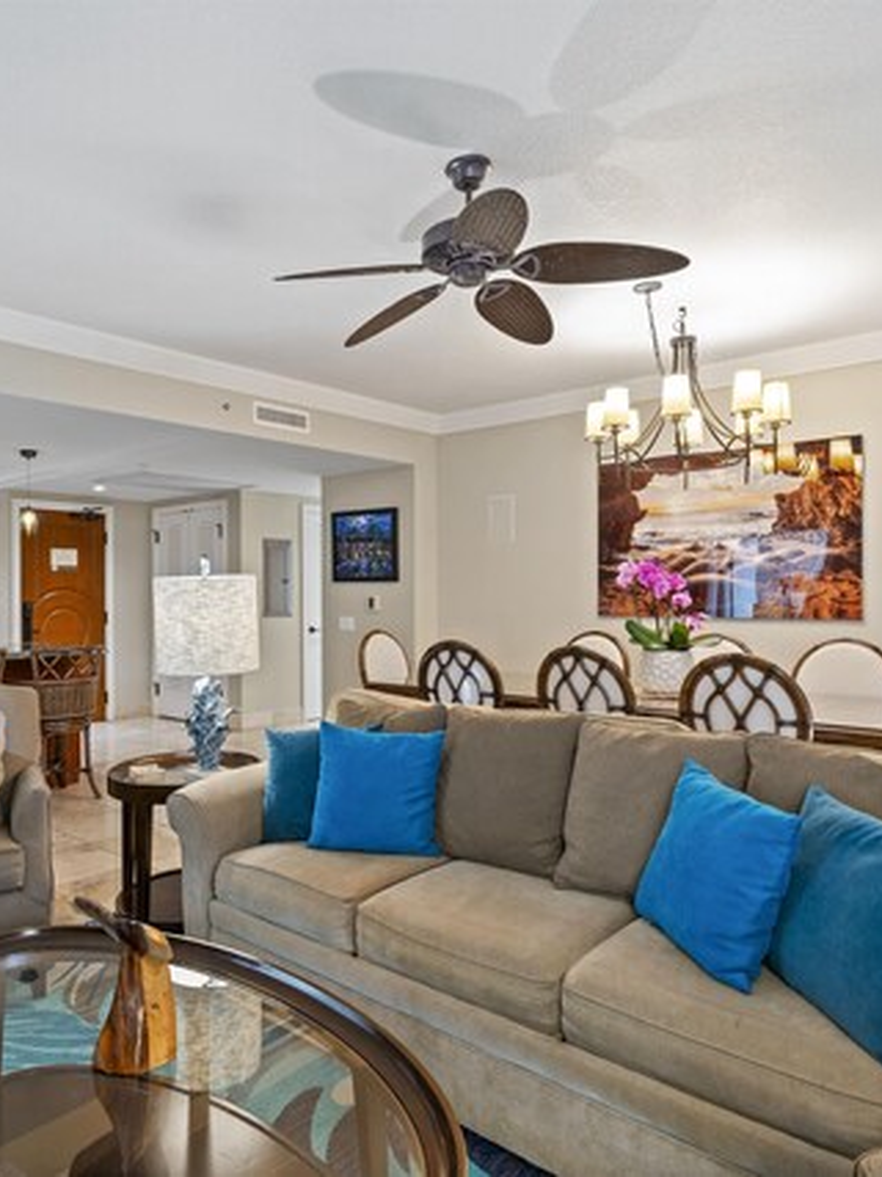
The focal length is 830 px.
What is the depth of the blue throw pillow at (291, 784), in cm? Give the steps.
Edges: (293, 728), (289, 842)
Actual span ≈ 38.7 cm
Apparent span = sqrt((293 - 289)^2 + (842 - 728)^2) = 114 px
Distance from the camera = focal length * actual span / apparent span = 830 * 38.7 / 114 = 281.8 cm
